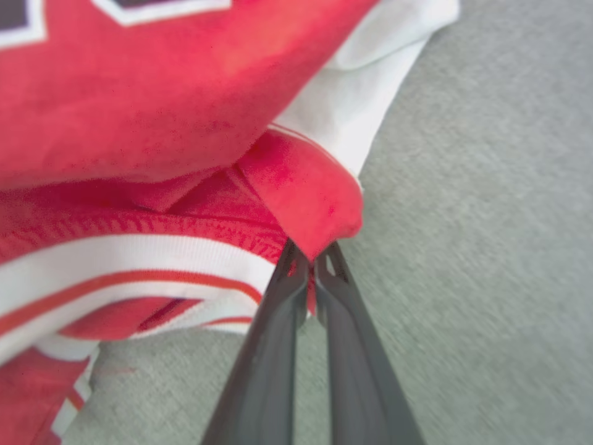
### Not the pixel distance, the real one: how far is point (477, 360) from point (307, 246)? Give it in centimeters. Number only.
8.7

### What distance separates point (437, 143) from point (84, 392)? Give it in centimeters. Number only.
17.0

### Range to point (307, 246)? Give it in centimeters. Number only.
9.1

